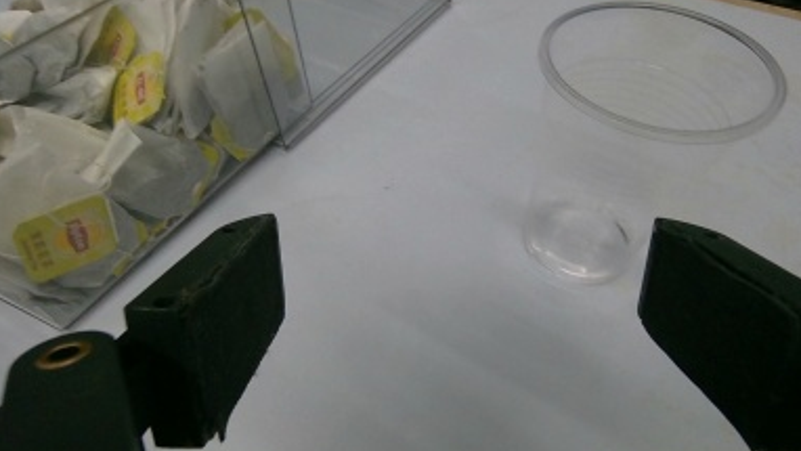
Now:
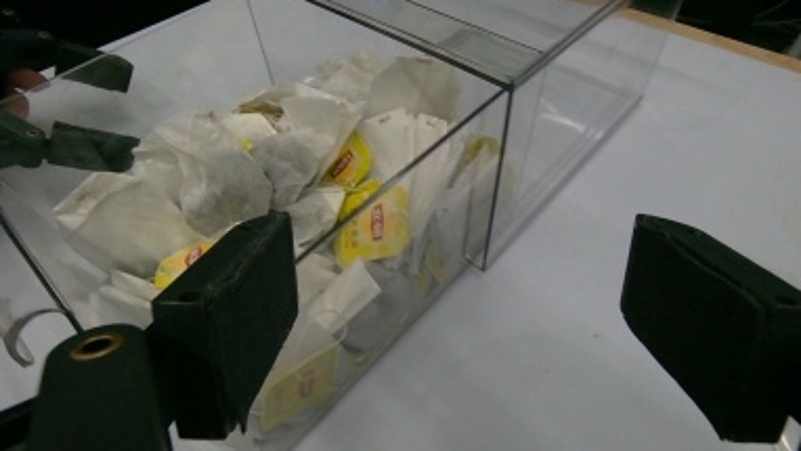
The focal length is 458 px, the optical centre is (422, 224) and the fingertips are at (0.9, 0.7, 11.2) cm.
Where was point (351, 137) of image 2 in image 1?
[112, 16]
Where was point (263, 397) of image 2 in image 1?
[14, 238]
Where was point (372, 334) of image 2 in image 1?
[157, 199]
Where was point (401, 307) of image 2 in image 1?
[189, 174]
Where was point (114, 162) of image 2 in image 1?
out of view
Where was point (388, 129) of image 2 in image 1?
[148, 5]
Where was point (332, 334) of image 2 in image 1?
[98, 188]
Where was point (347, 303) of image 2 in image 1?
[108, 156]
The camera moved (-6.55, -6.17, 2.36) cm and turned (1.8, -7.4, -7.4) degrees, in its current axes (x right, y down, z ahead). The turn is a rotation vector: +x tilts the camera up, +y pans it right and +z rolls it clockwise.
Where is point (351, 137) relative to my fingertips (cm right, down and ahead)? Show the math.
Match in image 1: (112, 16)
Lens distortion: small
With the camera's turn undone = (112, 16) rotated by (-1.8, 7.4, 7.4) degrees = (220, 16)
Shift in x = 220 - 351 = -131 px
Pixels from centre = 220 - 422 = -202 px
Depth = (focal length * move right - pixels from centre * move ahead) / shift = (458 * (-6.55) - (-202) * 2.36) / (-131) = (-2999.9 - (-476.72)) / (-131) = -2523.18 / (-131) = 19.3 cm
Right of the camera = (x - centre x) * depth / focal length = (351 - 422) * 19.3 / 458 = -3.0 cm
Down from the camera = (y - centre y) * depth / focal length = (137 - 224) * 19.3 / 458 = -3.7 cm
Offset = (right, down, depth) - fingertips = (-3.0, -3.7, 19.3) - (0.9, 0.7, 11.2) = (-3.9, -4.4, 8.1) cm
Between the fingers? no
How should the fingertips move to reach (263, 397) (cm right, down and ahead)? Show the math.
Match in image 1: (14, 238)
Lens distortion: small
With the camera's turn undone = (14, 238) rotated by (-1.8, 7.4, 7.4) degrees = (110, 206)
Shift in y = 206 - 397 = -191 px
Pixels from centre = 206 - 224 = -18 px
Depth = (focal length * move down - pixels from centre * move ahead) / shift = (458 * (-6.17) - (-18) * 2.36) / (-191) = (-2825.86 - (-42.48)) / (-191) = -2783.38 / (-191) = 14.6 cm
Right of the camera = (x - centre x) * depth / focal length = (263 - 422) * 14.6 / 458 = -5.1 cm
Down from the camera = (y - centre y) * depth / focal length = (397 - 224) * 14.6 / 458 = 5.5 cm
Offset = (right, down, depth) - fingertips = (-5.1, 5.5, 14.6) - (0.9, 0.7, 11.2) = (-6.0, 4.8, 3.4) cm
Between the fingers? no
